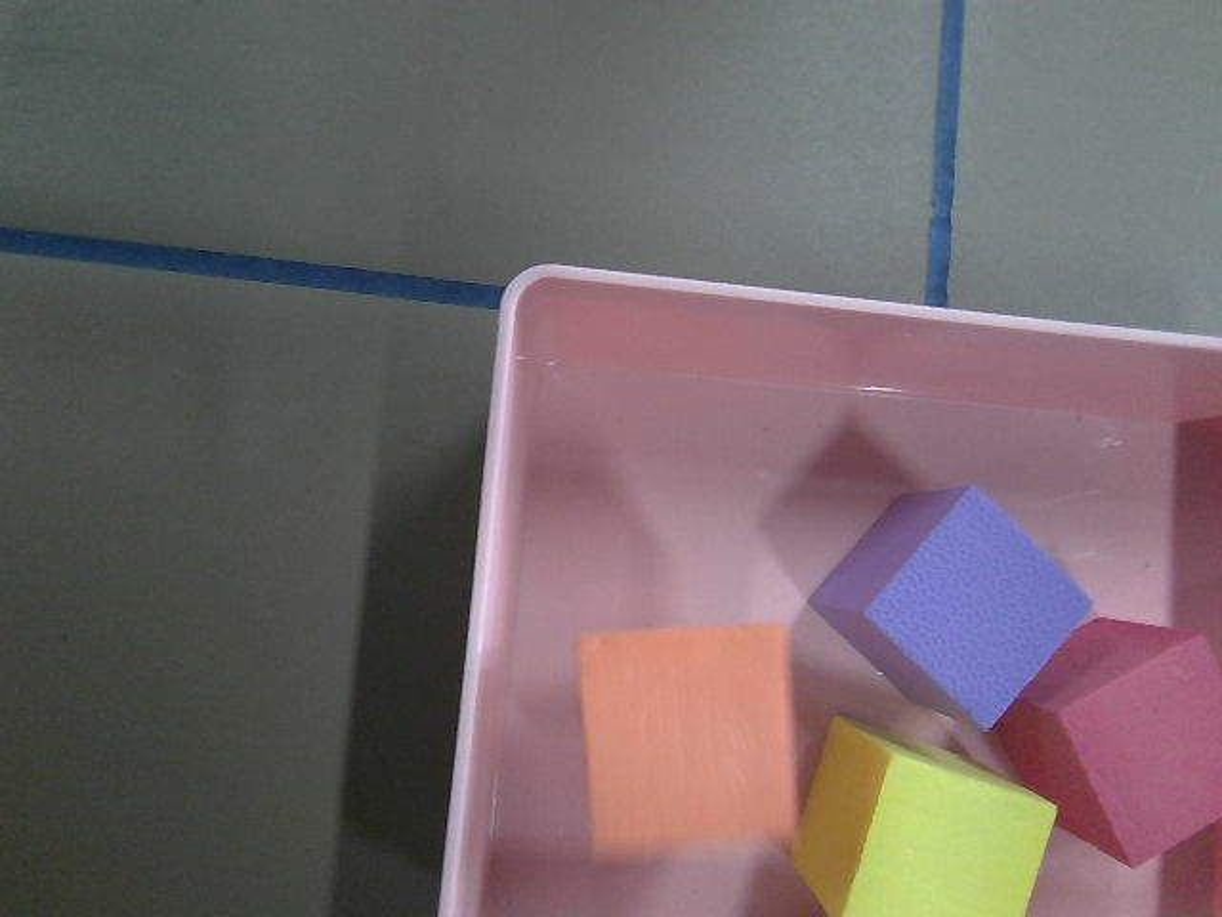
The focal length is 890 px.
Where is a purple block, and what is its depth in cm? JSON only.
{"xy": [957, 606], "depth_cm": 30.8}
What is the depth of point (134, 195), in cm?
35.8
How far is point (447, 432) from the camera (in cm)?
36.1
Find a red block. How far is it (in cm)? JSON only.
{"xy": [1114, 734], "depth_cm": 31.0}
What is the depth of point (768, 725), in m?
0.287
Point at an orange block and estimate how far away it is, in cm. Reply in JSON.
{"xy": [684, 707], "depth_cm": 28.6}
